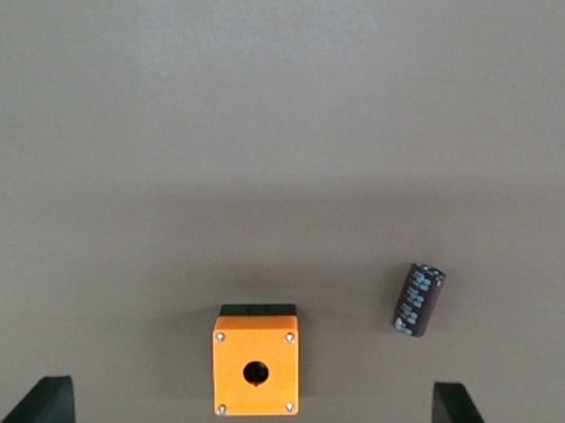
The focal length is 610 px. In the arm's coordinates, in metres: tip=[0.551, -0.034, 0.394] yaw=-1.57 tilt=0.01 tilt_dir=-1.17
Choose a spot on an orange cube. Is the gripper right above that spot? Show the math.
Orange cube: pixel (256, 363)
Spot straight below the gripper: (278, 192)
Offset right in the picture ≈ -0.022 m
Offset up in the picture ≈ -0.148 m
Picture right, in the arm's axes = (cos(yaw), sin(yaw)) = (cos(-1.57), sin(-1.57)) = (0.001, -1.000)
Picture up, in the arm's axes = (-sin(yaw), cos(yaw)) = (1.000, 0.001)
Move = offset right * picture right + offset up * picture up = -0.022 * (0.001, -1.000) + (-0.148) * (1.000, 0.001) = (-0.148, 0.022) m
Goal = tip + move = (0.551, -0.034) + (-0.148, 0.022) = (0.403, -0.012) m
Length of the move = sqrt((-0.148)^2 + 0.022^2) = 0.150 m
Lined up (within 0.02 m)? 0.150 >= 0.02, so no
